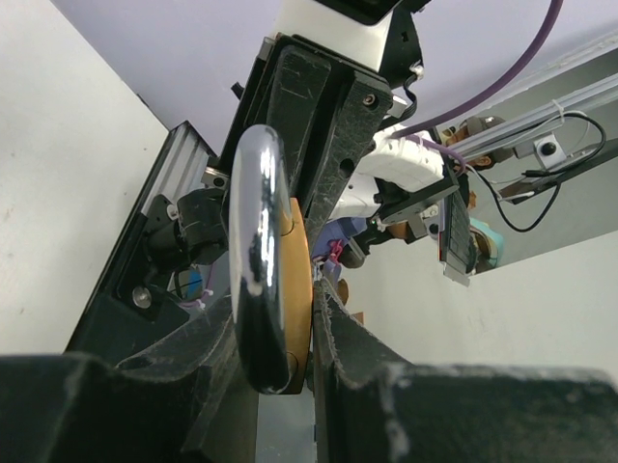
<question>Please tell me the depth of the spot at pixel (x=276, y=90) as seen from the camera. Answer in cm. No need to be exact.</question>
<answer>The camera sees the spot at pixel (x=276, y=90) at a depth of 19 cm.</answer>
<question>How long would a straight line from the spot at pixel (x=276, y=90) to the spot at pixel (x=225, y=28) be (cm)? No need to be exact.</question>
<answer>The vector from the spot at pixel (x=276, y=90) to the spot at pixel (x=225, y=28) has a length of 56 cm.</answer>
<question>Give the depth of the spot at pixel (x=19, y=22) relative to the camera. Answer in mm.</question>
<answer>The camera is separated from the spot at pixel (x=19, y=22) by 524 mm.</answer>
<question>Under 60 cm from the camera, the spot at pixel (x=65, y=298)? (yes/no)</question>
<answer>Yes.</answer>
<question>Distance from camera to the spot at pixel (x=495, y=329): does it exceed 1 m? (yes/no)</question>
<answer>Yes.</answer>
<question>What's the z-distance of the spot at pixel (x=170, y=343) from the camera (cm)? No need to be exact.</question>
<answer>The spot at pixel (x=170, y=343) appears at a camera distance of 8 cm.</answer>
